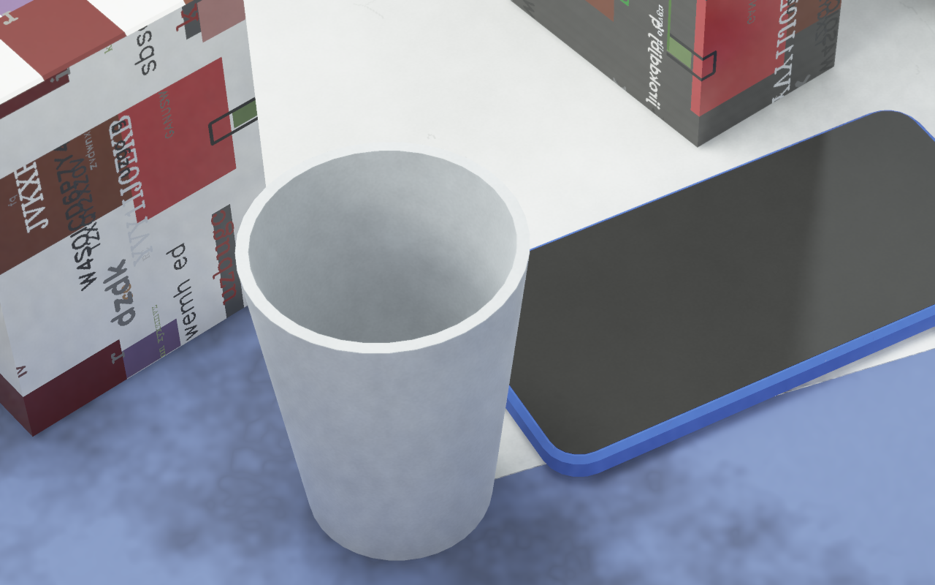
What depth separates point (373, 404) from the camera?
551 millimetres

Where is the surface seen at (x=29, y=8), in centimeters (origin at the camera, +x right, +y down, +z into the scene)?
(-10.5, -6.8, 58.2)

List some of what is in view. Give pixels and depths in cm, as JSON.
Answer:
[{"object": "phone", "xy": [725, 293], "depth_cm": 65.4}]

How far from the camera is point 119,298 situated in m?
0.628

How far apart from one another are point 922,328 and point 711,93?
0.094 meters

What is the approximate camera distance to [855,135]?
2.280 ft

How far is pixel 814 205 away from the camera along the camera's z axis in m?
0.676

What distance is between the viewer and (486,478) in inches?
23.63

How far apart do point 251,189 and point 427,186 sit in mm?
73

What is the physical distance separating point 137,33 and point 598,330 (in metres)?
0.150

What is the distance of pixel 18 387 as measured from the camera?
623mm

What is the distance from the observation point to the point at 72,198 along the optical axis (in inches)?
23.41

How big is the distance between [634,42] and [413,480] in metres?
0.183

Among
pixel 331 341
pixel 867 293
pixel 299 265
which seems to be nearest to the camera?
pixel 331 341

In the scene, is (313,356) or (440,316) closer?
(313,356)

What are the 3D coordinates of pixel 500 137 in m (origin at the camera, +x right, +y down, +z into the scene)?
(0.009, -0.045, 0.710)

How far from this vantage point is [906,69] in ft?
2.382

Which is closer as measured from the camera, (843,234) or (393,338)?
(393,338)
